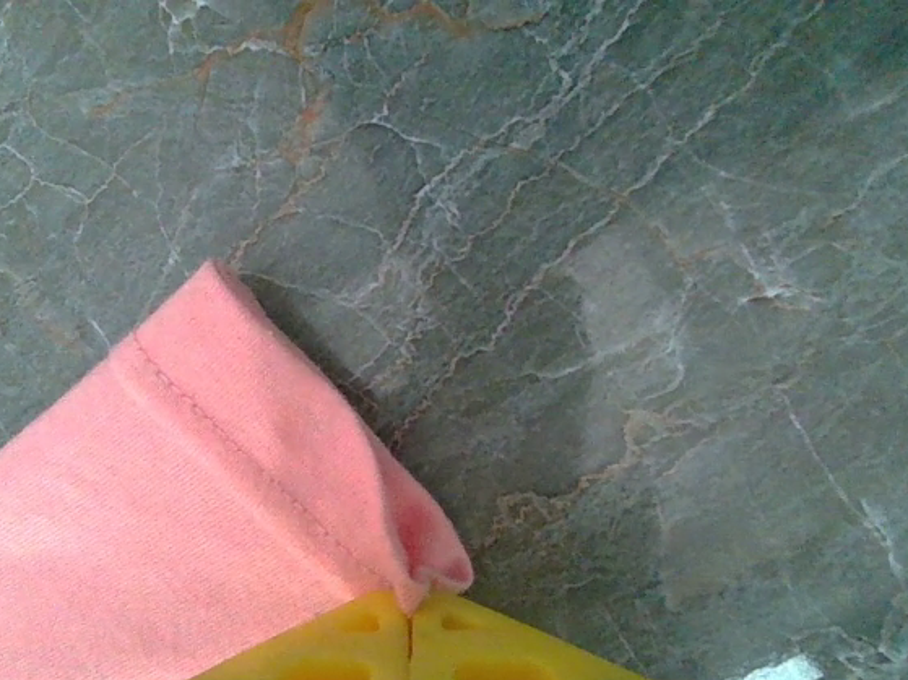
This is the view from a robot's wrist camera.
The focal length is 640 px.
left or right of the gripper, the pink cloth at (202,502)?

The pink cloth at (202,502)? left.

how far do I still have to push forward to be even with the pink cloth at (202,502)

1.1 cm or so.

